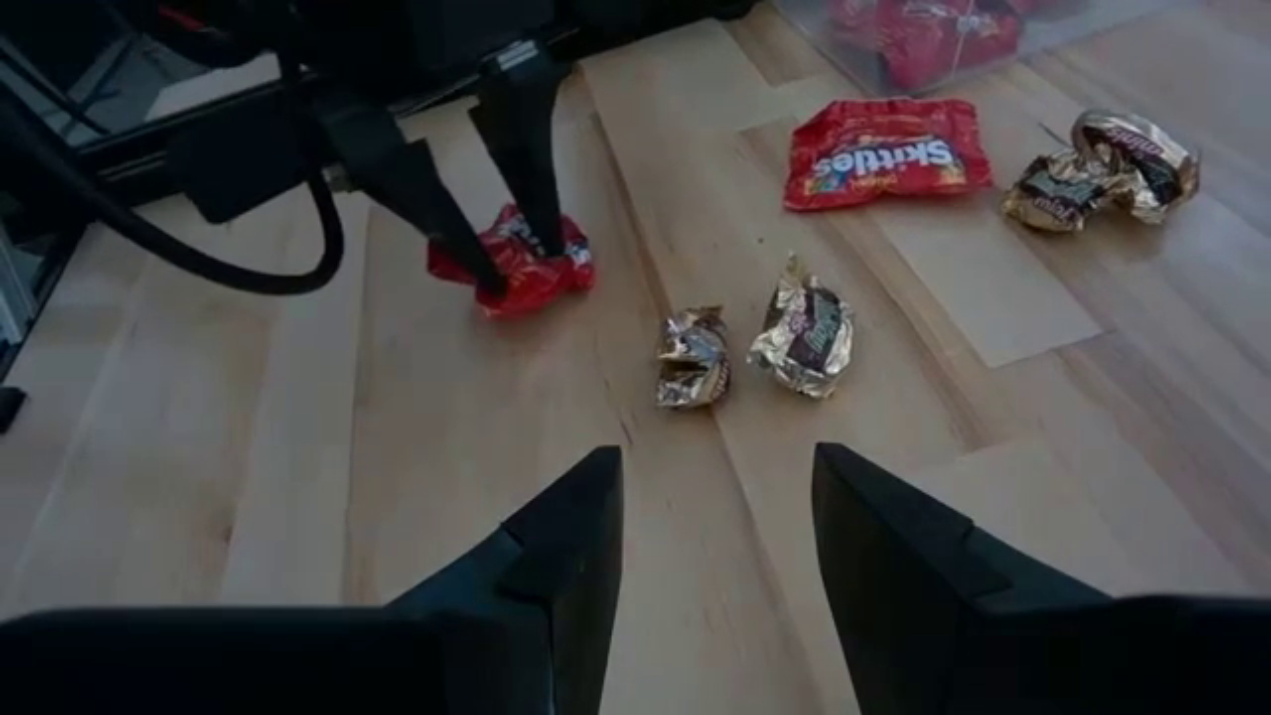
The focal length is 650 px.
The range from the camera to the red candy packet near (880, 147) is eleven inches.
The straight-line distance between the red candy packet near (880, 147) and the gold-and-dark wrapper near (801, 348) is five inches.
